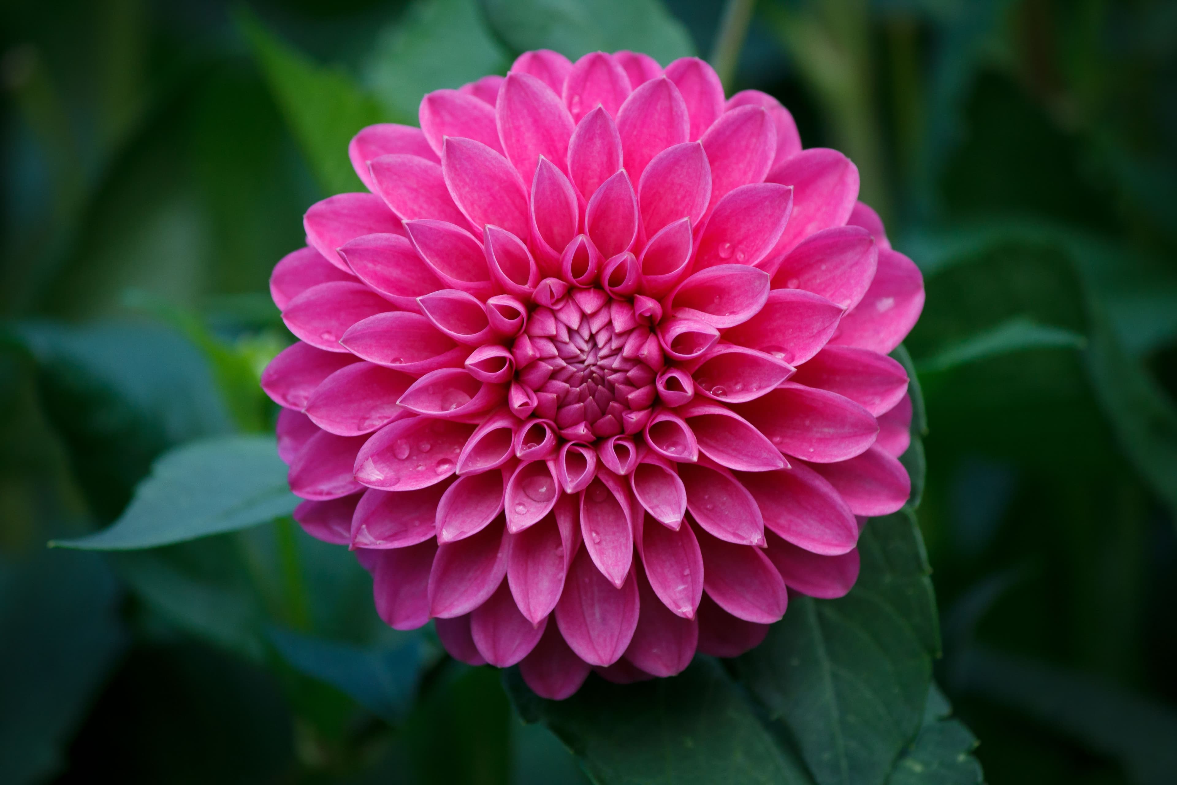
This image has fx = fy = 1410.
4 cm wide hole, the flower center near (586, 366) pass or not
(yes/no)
yes

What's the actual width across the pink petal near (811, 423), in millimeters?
11

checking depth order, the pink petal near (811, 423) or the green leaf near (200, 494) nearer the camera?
pink petal

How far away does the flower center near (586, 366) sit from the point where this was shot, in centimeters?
22.2

